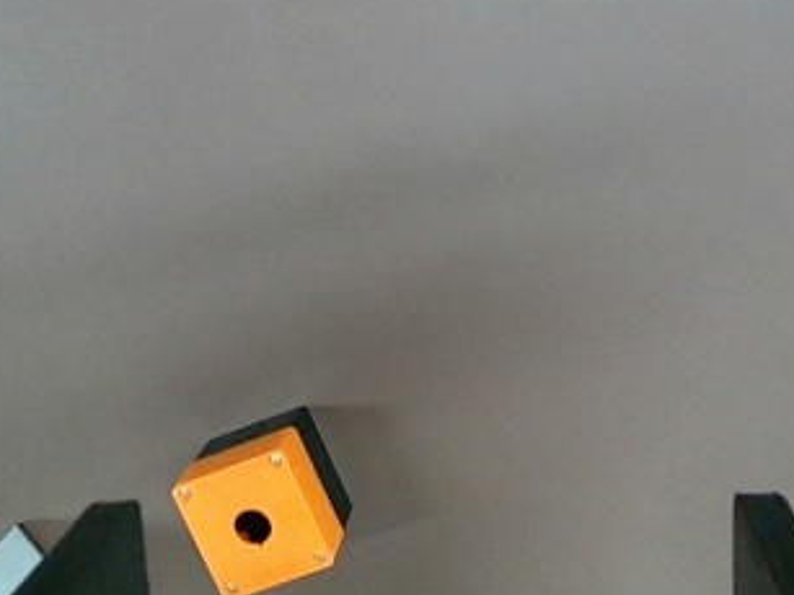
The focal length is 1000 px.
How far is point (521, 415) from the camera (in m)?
0.623
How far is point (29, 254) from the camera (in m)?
0.620
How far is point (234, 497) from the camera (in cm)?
57.3
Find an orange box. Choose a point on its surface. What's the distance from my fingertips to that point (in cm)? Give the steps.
Where the fingertips would meet: pixel (439, 516), depth ≈ 16.4 cm
Orange box: pixel (262, 505), depth ≈ 57.3 cm
Ahead = object depth - fingertip depth = 57.3 - 16.4 = 40.9 cm
Right of the fingertips ≈ -12.9 cm
Down from the fingertips ≈ 14.4 cm
Straight-line distance = √(ahead² + right² + down²) = √(40.9² + (-12.9)² + 14.4²) = 45.2 cm
